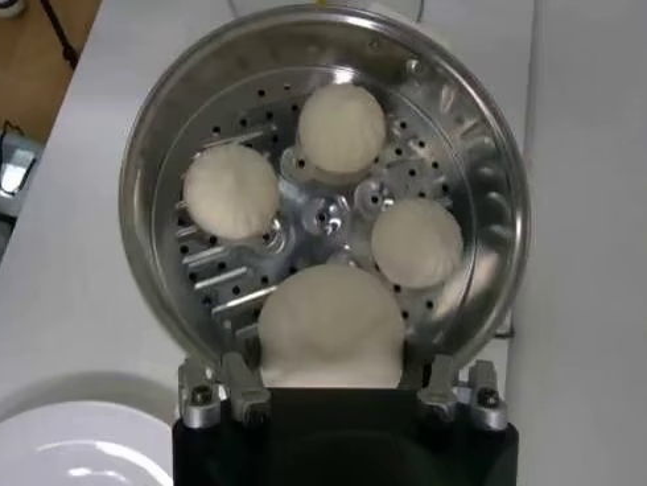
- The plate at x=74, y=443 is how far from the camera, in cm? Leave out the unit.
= 42.8
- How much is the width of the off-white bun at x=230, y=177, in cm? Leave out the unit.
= 7.2
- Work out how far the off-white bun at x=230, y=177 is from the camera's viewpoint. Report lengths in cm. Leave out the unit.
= 32.7
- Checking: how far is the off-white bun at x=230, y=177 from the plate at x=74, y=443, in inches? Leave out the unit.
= 12.4
